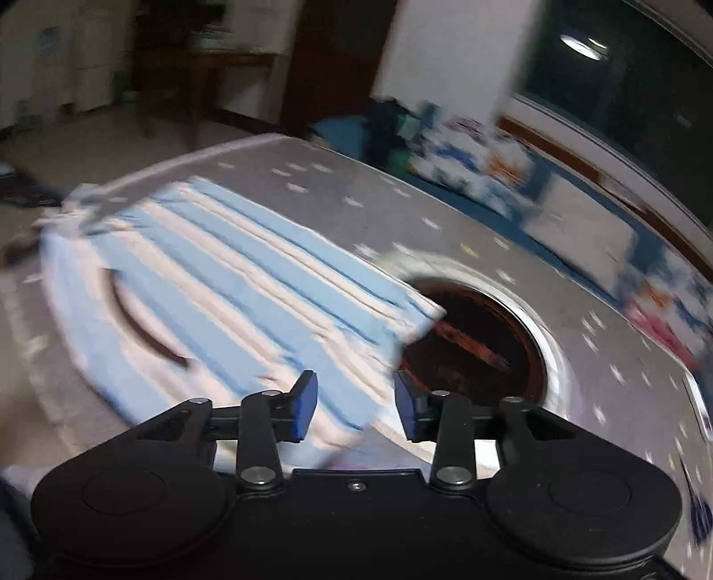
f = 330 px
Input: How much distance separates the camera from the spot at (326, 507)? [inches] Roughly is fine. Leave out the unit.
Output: 2
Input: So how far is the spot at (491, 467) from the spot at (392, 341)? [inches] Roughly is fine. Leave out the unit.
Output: 6
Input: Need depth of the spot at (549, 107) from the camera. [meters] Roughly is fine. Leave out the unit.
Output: 1.87
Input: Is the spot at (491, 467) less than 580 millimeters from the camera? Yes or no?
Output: Yes.
